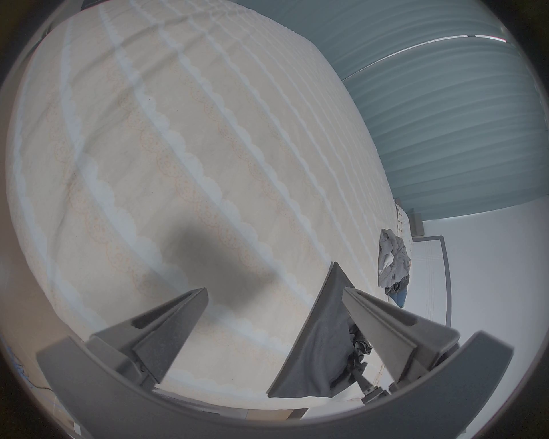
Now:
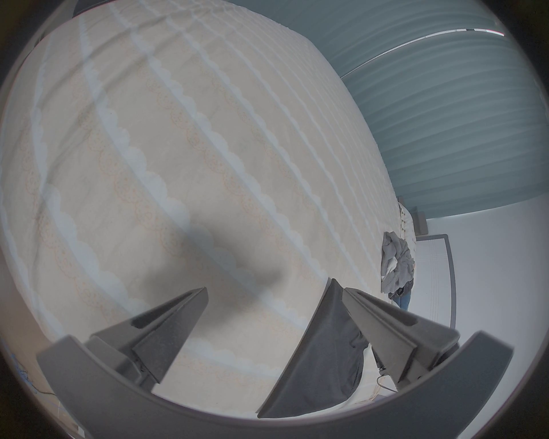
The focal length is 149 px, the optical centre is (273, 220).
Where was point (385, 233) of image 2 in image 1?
[382, 230]
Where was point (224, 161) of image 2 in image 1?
[249, 151]
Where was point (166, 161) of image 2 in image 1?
[202, 146]
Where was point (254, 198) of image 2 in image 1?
[272, 184]
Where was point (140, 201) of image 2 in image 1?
[180, 176]
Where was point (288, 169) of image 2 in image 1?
[298, 163]
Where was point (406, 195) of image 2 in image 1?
[403, 197]
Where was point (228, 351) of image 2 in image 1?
[247, 320]
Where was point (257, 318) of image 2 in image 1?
[273, 289]
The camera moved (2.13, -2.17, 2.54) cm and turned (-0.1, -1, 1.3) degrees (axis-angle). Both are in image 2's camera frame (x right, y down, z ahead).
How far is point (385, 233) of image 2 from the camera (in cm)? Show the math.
Match in image 1: (382, 230)
Lens distortion: too large to triangulate
Depth ≈ 50.6 cm
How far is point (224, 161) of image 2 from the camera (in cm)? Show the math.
Match in image 1: (249, 151)
Lens distortion: small
With the camera's turn undone = (249, 151) rotated by (0.1, 1, -1.3) degrees = (250, 151)
Shift in x = 250 − 224 = 26 px
Pixels from centre = 250 − 273 = -23 px
Depth = (focal length × move right − pixels from centre × move ahead) ÷ shift = (149 × 2.13 − (-23) × 2.54) ÷ 26 = (317.37 − (-58.42)) ÷ 26 = 375.79 ÷ 26 = 14.5 cm
